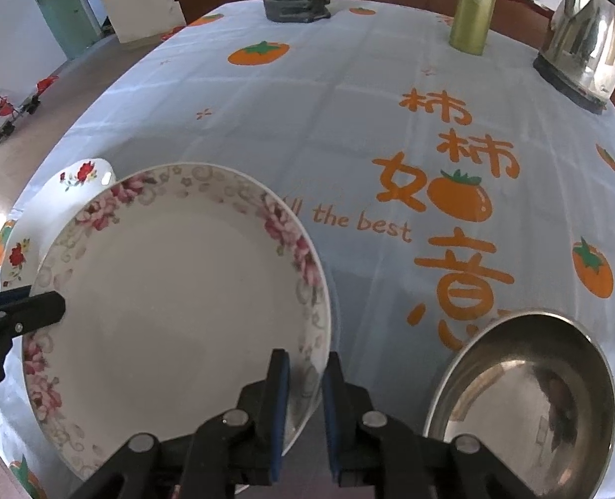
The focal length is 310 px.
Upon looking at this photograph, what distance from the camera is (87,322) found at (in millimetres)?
144

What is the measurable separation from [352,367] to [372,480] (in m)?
0.113

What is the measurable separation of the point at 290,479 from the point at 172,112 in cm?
38.6

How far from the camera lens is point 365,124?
0.901 ft

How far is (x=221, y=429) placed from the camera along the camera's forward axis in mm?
65

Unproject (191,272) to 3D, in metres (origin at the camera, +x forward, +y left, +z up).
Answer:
(0.152, 0.061, -0.011)

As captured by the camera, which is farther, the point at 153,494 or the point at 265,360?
the point at 265,360

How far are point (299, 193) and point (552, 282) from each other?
0.217 metres

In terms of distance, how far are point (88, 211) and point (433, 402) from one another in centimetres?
20.7

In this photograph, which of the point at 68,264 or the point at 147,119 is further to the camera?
the point at 147,119

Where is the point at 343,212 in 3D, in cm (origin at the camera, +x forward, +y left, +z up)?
(22.5, -2.6, 2.8)

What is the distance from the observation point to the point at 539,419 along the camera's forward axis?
0.377 feet

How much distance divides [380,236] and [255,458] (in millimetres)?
176

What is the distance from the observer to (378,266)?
0.201 metres

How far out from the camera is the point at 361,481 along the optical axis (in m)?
0.059

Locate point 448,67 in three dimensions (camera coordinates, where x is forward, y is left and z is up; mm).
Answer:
(338, -194, 259)

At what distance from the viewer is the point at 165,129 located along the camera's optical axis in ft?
1.000

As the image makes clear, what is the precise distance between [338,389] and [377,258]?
12.9 cm

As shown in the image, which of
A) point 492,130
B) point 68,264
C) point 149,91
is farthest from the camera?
point 149,91

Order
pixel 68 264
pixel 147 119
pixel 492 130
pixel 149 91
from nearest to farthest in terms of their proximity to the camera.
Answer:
1. pixel 68 264
2. pixel 492 130
3. pixel 147 119
4. pixel 149 91

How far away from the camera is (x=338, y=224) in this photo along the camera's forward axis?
220 millimetres

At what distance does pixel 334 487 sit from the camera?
136 mm

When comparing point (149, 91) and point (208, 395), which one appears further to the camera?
point (149, 91)
